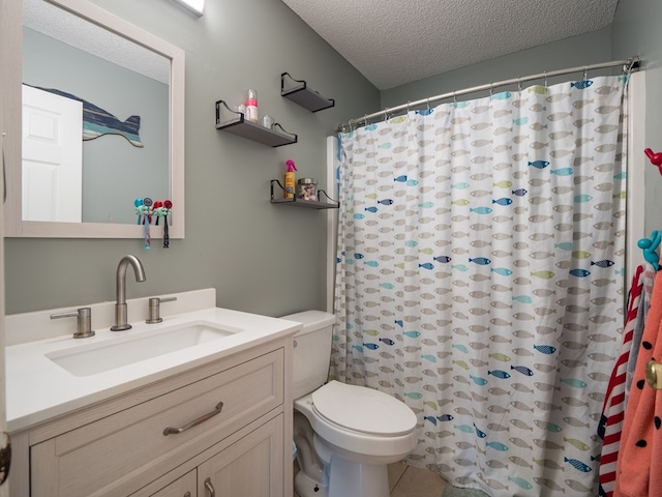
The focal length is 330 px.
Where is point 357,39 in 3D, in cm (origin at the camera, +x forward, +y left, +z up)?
(206, -17, 132)

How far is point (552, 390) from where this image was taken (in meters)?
1.48

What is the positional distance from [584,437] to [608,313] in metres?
0.56

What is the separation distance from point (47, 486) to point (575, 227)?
193cm

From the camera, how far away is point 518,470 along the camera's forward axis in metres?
1.54

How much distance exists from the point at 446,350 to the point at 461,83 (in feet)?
6.25

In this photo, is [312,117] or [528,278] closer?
[528,278]

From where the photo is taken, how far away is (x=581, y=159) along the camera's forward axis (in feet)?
4.78

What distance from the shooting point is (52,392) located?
631 mm

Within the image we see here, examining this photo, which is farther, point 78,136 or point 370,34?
point 370,34

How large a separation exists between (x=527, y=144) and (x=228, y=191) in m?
1.40

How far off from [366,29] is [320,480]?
244 cm

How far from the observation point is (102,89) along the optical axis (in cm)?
109

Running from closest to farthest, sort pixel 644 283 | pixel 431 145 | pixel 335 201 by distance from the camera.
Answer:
pixel 644 283 → pixel 431 145 → pixel 335 201

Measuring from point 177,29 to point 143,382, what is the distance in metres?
1.30

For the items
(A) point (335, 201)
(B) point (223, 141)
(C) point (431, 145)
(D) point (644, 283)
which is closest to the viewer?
(D) point (644, 283)

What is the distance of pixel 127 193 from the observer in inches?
45.3

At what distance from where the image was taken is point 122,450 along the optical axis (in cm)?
69

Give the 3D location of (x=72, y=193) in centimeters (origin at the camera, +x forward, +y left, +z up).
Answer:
(102, 81, 17)

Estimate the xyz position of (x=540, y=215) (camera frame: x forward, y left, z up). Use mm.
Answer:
(1498, -963, 150)

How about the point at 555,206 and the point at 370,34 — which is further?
the point at 370,34

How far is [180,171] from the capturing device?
4.20 feet

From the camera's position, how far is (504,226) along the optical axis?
1.55 m
